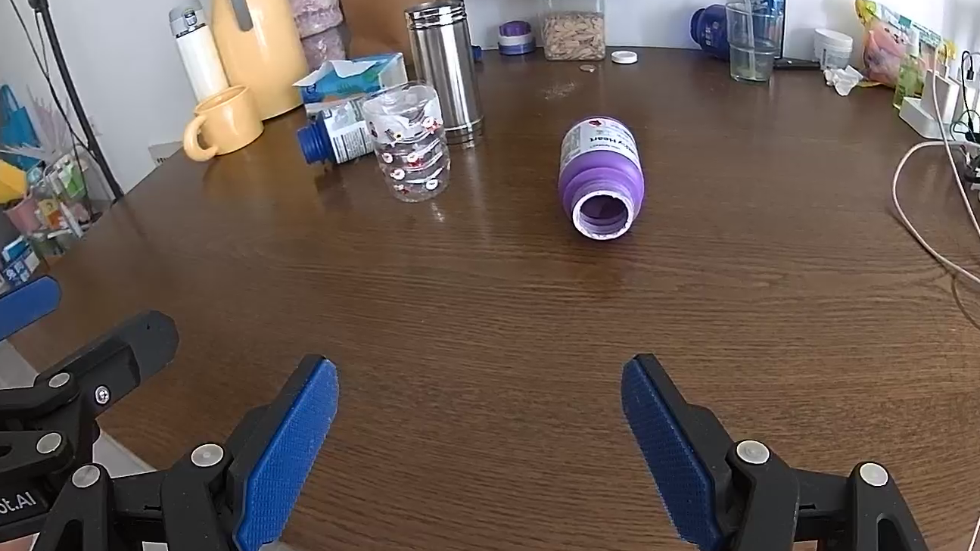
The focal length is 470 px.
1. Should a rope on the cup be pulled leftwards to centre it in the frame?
no
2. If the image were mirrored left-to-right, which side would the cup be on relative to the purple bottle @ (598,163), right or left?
right
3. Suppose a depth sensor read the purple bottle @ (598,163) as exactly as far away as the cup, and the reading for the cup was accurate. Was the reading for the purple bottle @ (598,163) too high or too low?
too high
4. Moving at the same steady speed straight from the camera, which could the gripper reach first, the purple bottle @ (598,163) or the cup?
the purple bottle
